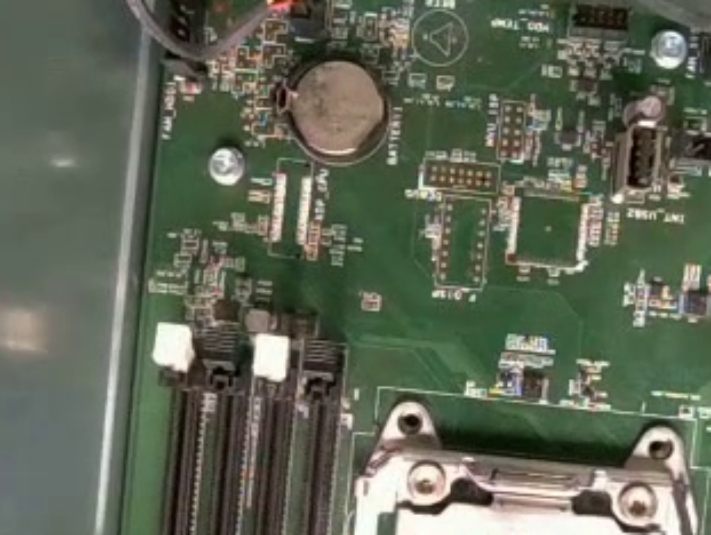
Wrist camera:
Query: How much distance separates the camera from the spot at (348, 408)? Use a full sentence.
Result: Relative to the camera, the spot at (348, 408) sits at a depth of 20 centimeters.
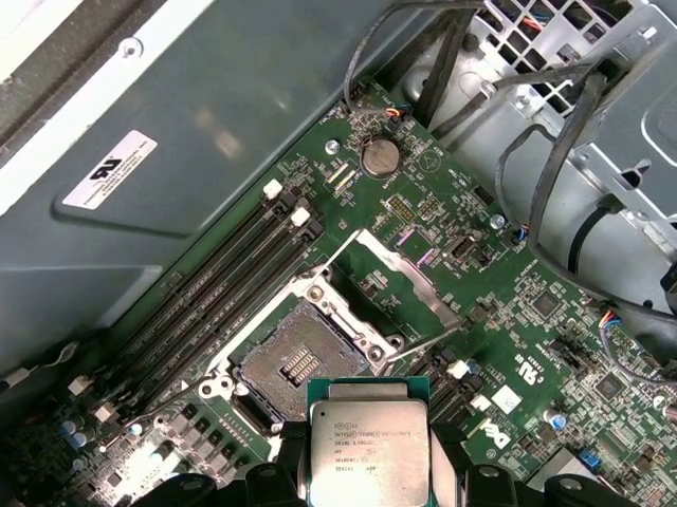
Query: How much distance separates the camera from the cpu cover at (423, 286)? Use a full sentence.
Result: Relative to the camera, the cpu cover at (423, 286) sits at a depth of 23 centimeters.
